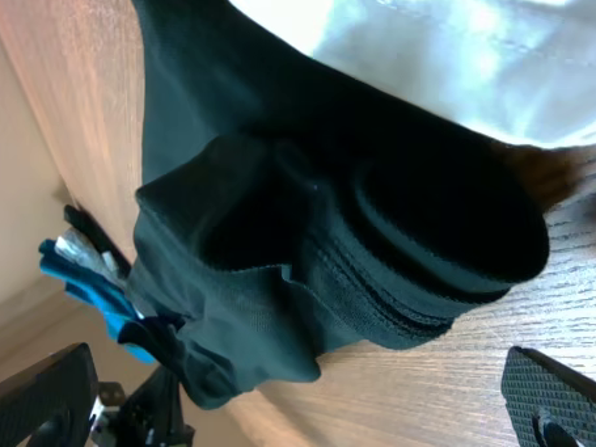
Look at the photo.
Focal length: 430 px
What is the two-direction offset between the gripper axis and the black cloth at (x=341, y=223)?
7 mm right, 31 mm up
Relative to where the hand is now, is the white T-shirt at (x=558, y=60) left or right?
right
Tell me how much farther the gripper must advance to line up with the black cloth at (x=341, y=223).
8 mm
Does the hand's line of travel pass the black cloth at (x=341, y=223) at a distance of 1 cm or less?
nope
